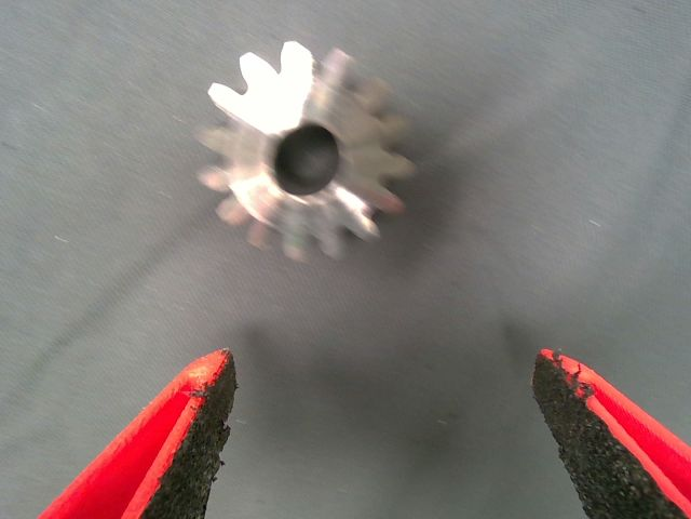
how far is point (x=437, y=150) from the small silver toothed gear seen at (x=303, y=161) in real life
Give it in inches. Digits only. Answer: 1.6
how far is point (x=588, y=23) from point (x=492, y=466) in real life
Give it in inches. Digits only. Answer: 5.7
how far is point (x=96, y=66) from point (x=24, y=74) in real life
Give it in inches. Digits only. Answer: 0.6
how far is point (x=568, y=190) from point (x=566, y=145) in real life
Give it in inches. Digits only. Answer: 0.5
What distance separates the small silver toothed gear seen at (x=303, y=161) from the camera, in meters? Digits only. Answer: 0.091
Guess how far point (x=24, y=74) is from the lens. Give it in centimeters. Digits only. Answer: 9.5
